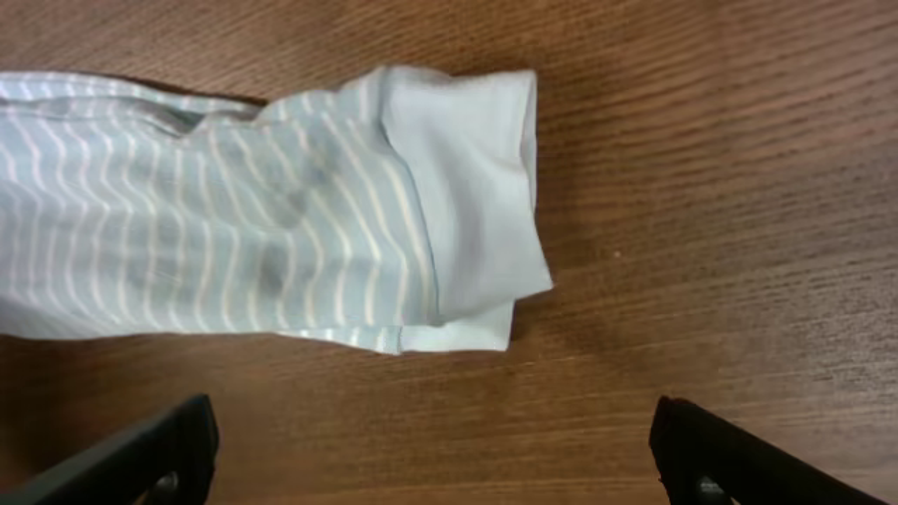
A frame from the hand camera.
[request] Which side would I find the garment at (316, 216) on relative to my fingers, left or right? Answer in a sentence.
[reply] Measured against the claw, the garment at (316, 216) lies left.
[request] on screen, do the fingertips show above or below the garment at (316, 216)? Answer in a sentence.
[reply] In the shot, the fingertips are below the garment at (316, 216).
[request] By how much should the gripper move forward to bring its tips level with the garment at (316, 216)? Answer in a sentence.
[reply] Along the tool axis, the garment at (316, 216) sits beyond the tool tip by 0.072 m.
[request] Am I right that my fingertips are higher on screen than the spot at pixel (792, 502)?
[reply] Yes.
